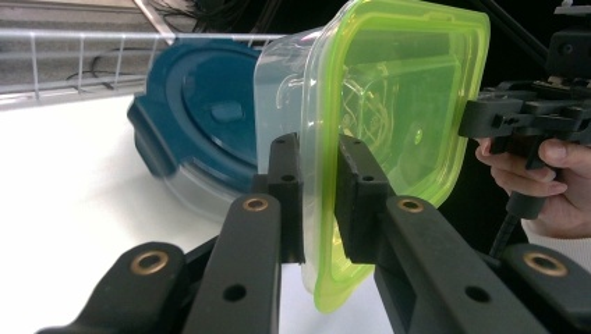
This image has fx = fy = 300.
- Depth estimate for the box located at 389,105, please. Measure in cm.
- 16.6cm.
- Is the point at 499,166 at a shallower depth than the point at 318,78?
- No.
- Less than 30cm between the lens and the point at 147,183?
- No.
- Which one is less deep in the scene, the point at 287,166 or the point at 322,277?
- The point at 287,166.
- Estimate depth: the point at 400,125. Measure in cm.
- 17.4cm.
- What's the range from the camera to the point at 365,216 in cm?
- 8.1cm.
